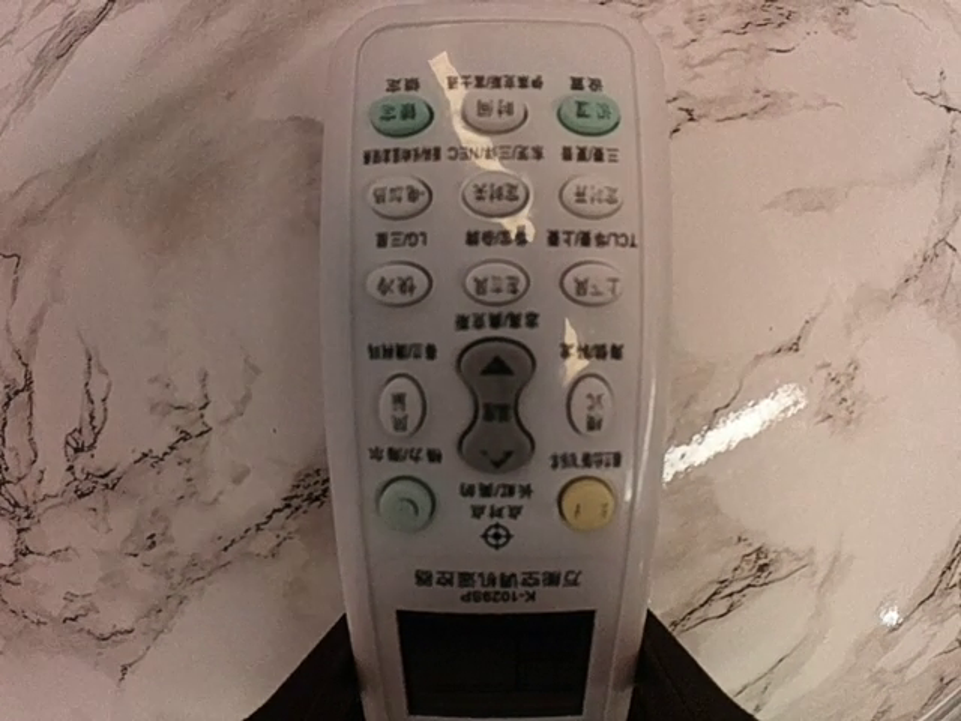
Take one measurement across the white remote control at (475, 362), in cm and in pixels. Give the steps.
True span: about 4.5 cm
Edges: (323, 362), (664, 362)
Apparent span = 664 - 323 = 341 px
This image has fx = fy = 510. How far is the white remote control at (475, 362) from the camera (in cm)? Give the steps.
Distance = focal length * true span / apparent span = 510 * 4.5 / 341 = 6.7 cm
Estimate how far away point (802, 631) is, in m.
0.10
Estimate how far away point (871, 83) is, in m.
0.08
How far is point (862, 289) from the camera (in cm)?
8.8
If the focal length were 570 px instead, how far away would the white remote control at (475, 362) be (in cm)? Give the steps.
Distance = focal length * true span / apparent span = 570 * 4.5 / 341 = 7.5 cm
